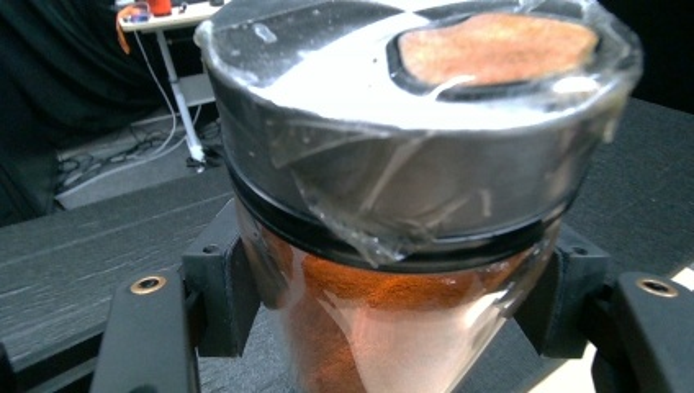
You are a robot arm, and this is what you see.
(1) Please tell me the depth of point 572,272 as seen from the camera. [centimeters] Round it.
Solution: 7cm.
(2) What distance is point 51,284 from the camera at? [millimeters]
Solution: 427mm.
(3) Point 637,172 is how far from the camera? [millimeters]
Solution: 580mm.
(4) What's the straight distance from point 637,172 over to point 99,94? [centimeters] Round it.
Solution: 261cm.
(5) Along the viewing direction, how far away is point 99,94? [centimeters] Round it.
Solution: 216cm.
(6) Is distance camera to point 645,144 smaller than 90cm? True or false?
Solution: True.
